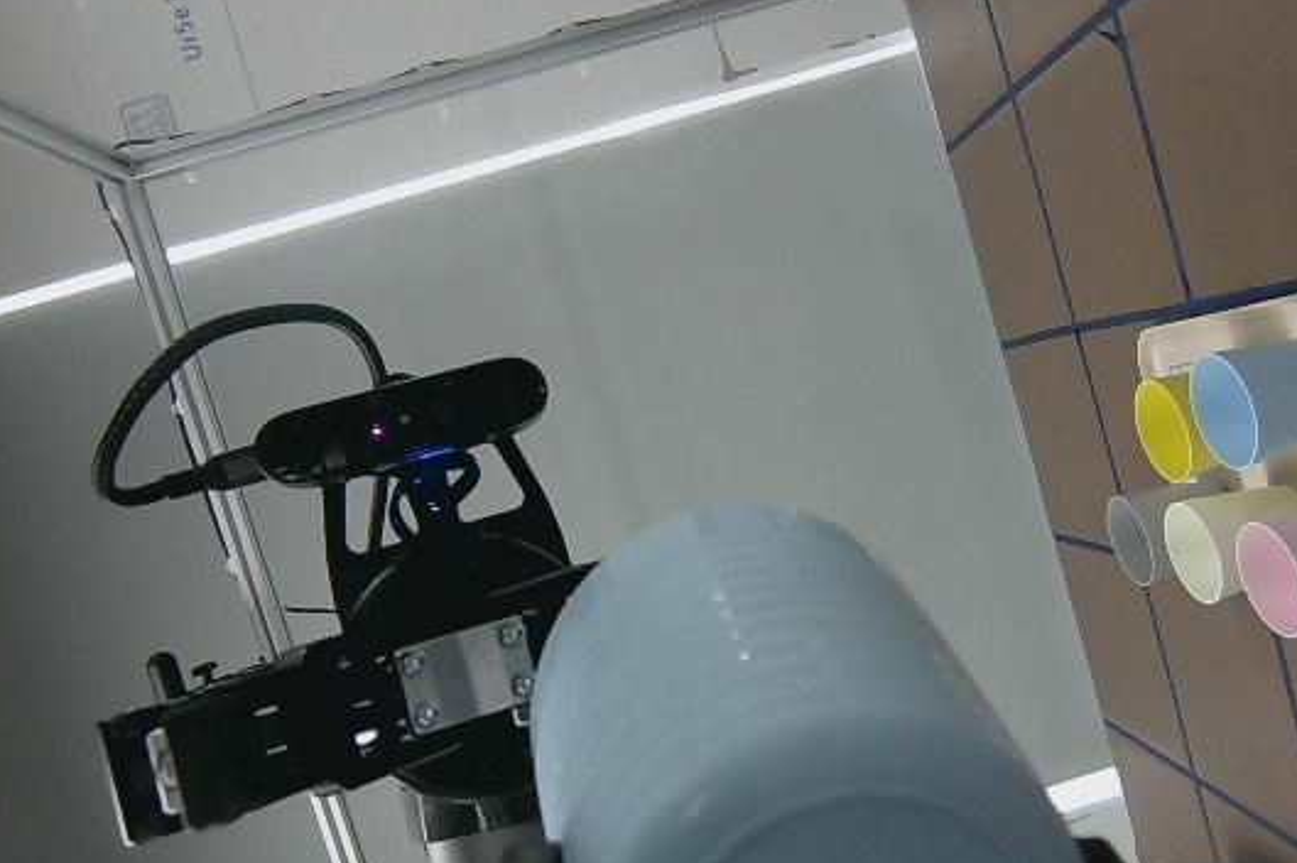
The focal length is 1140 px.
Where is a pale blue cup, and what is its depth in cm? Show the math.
Location: (1266, 398)
Edge pixels: (1271, 344), (1291, 447)
Span in pixels = √((1291 − 1271)² + (447 − 344)²) = 105 px
True span ≈ 6.5 cm
Distance from the camera = focal length × true span / span in pixels = 1140 × 6.5 / 105 = 70.6 cm
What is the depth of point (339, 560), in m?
0.34
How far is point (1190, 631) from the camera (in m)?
1.07
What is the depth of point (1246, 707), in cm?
100.3
